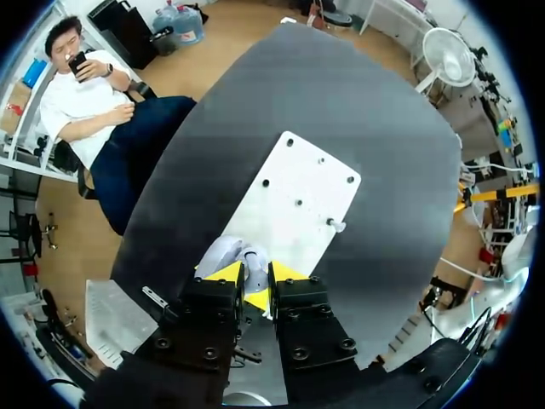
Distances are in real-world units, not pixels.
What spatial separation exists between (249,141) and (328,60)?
29.4cm

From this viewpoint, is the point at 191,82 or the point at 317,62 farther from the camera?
the point at 191,82

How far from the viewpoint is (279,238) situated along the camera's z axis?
0.914 feet

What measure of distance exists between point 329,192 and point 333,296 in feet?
0.61

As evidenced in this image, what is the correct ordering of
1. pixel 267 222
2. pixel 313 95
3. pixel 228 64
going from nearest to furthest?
pixel 267 222, pixel 313 95, pixel 228 64

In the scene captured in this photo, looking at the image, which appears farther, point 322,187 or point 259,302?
point 322,187

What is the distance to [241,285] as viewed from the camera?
110mm

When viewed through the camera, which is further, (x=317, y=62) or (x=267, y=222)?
(x=317, y=62)

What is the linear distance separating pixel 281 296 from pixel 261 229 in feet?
0.65

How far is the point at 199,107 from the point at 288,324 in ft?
1.21

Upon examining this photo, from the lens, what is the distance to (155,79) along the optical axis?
1.18 meters

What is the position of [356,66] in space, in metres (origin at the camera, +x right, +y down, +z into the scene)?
(0.234, -0.331, 0.313)

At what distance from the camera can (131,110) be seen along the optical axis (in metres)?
0.55

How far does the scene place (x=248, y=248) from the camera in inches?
5.18

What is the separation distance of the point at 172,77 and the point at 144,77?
41.1 centimetres

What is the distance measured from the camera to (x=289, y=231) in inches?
10.99

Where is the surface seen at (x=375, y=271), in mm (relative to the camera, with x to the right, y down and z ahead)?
(214, 137, 272)

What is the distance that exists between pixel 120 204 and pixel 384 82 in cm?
96.3

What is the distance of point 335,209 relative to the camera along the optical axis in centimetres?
28.0

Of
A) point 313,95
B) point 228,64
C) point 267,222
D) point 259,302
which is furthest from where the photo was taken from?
point 228,64

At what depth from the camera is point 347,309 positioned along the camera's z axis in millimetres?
267

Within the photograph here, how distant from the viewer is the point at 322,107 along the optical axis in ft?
0.99

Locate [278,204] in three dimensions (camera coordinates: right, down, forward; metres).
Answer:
(0.024, 0.010, 0.283)
